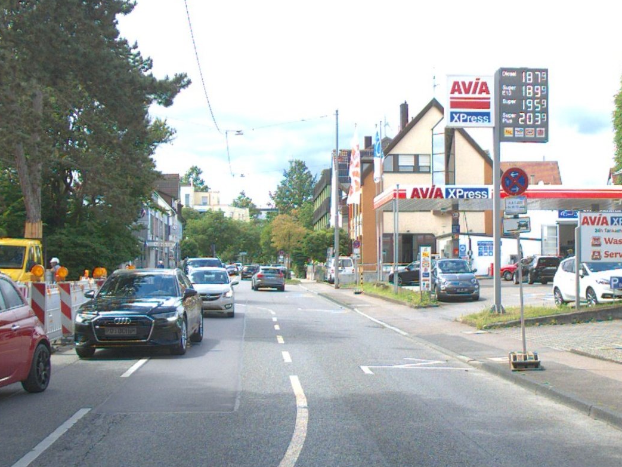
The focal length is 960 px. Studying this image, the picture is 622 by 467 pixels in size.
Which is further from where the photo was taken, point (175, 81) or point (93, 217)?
point (93, 217)

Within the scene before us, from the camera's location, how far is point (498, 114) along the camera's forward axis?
25.6 meters

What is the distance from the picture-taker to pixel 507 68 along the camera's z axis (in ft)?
84.2

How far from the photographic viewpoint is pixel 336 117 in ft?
207

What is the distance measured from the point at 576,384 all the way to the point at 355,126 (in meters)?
51.3

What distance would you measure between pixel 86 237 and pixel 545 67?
105ft

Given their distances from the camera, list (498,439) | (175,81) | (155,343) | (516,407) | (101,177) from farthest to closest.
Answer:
(101,177)
(175,81)
(155,343)
(516,407)
(498,439)

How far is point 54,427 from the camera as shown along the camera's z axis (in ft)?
29.4

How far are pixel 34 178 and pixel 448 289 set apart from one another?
65.1 ft

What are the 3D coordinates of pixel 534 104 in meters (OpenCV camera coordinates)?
(5.96, -3.27, 25.65)

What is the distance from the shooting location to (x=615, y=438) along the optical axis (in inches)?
351

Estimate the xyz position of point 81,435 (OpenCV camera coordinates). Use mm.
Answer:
(-2064, 1727, 8690)

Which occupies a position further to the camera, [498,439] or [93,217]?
[93,217]

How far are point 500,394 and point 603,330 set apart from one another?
9.75 meters

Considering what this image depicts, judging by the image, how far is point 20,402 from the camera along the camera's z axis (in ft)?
36.0

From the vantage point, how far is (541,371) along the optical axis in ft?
44.7

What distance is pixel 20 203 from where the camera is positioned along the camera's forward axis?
50.9 meters

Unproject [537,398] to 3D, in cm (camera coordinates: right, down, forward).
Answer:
(281, 194, 1182)

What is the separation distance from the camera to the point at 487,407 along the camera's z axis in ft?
35.6

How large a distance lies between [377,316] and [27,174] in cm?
1988

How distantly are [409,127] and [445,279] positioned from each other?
39.9 metres

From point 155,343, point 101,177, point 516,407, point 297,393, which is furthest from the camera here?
point 101,177

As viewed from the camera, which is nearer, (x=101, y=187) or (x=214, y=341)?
(x=214, y=341)
